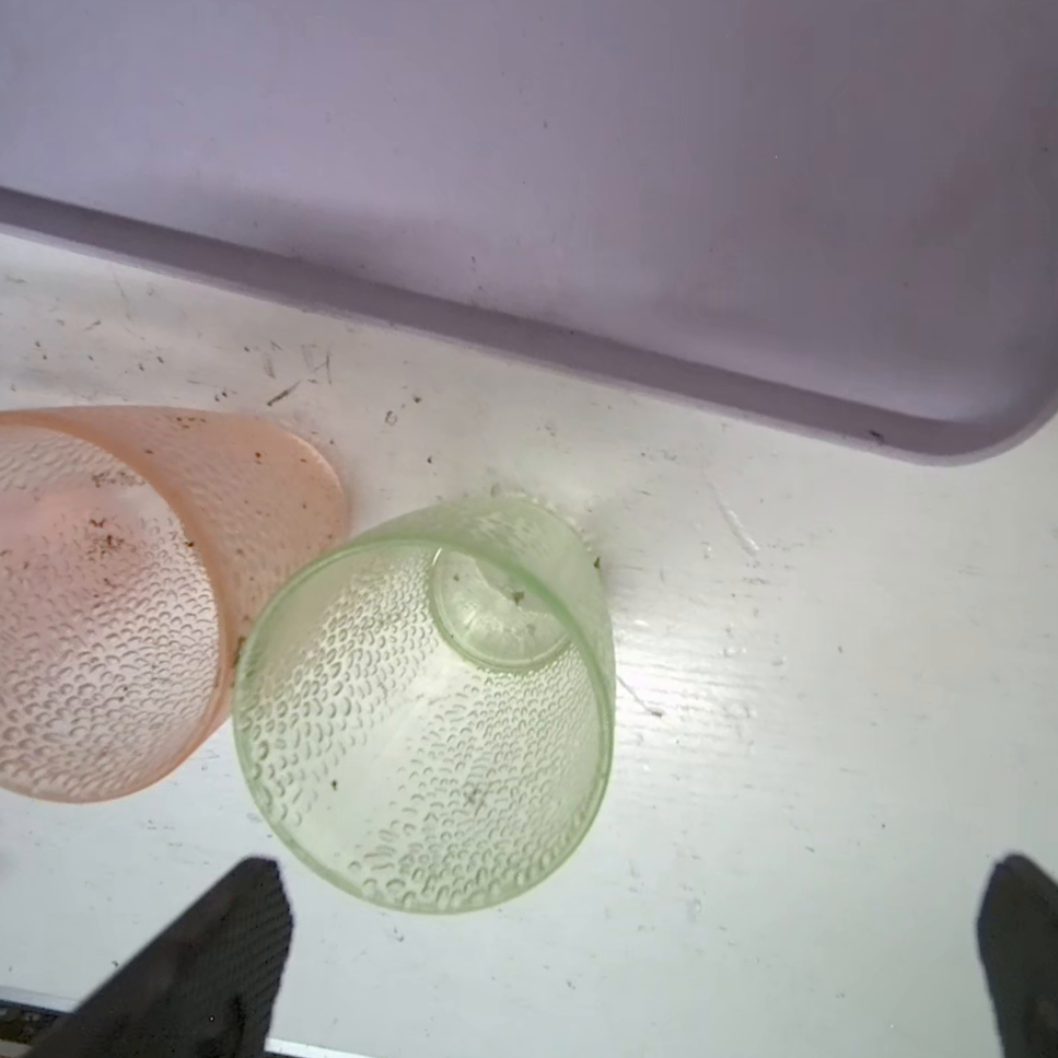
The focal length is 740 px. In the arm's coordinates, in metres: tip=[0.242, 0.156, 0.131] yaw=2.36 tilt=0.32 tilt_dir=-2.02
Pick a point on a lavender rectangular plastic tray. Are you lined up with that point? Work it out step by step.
Lavender rectangular plastic tray: pixel (693, 112)
Where the gripper would land: (674, 586)
Gap right in the image ≈ 0.005 m
Gap up in the image ≈ 0.118 m
Image right, in the arm's axes = (cos(yaw), sin(yaw)) = (cos(2.36), sin(2.36)) = (-0.710, 0.704)
Image up, in the arm's axes = (-sin(yaw), cos(yaw)) = (-0.704, -0.710)
Move = gap right × image right + gap up × image up = 0.005 × (-0.710, 0.704) + 0.118 × (-0.704, -0.710) = (-0.087, -0.080) m
Goal = tip + move = (0.242, 0.156) + (-0.087, -0.080) = (0.155, 0.076) m
Length of the move = √((-0.087)² + (-0.080)²) = 0.118 m
Lined up (within 0.02 m)? 0.118 ≥ 0.02, so no
